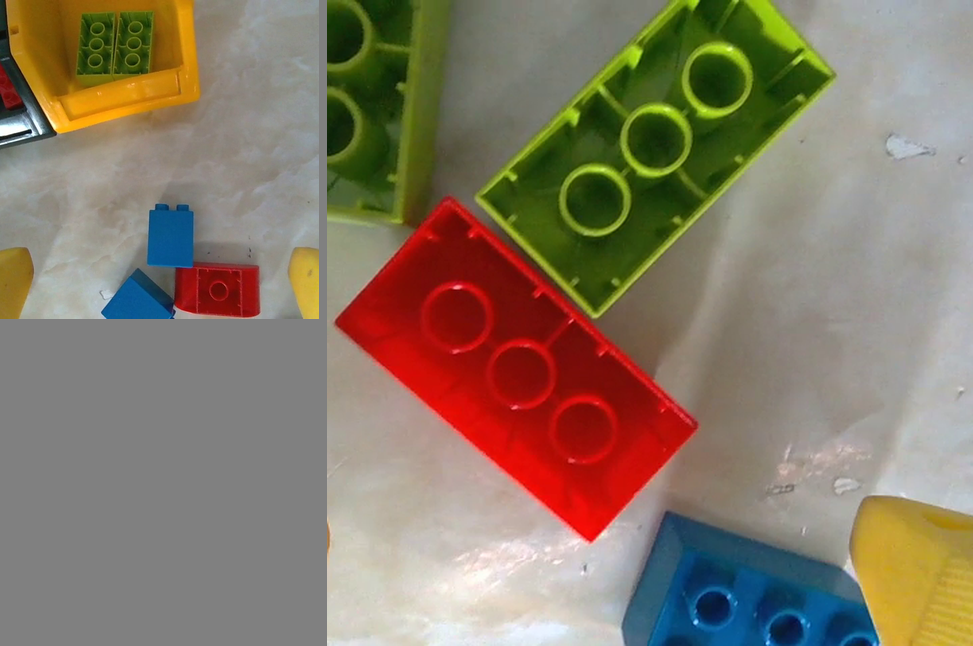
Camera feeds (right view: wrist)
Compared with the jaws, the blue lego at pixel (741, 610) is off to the right.
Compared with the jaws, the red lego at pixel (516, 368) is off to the left.
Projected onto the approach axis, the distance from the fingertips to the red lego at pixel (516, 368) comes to 0.02 m.
